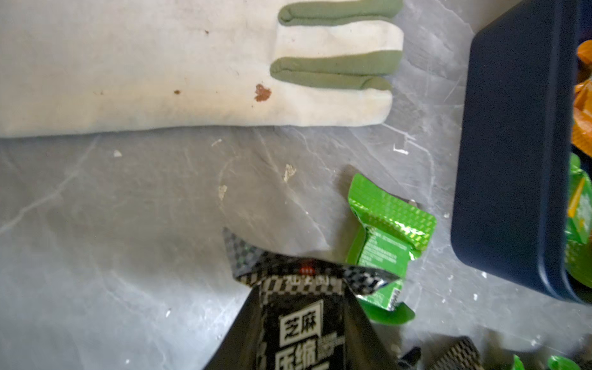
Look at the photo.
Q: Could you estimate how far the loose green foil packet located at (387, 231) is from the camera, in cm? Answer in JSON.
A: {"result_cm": 14.4}
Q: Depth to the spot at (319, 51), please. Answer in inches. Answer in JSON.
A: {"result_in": 5.5}
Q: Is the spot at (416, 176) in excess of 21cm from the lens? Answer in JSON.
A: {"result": false}
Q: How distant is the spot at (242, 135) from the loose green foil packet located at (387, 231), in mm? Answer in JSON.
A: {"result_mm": 113}
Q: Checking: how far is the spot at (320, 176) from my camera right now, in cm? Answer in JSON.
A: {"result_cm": 14.6}
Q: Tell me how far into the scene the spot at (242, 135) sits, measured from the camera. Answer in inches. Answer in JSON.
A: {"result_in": 5.3}
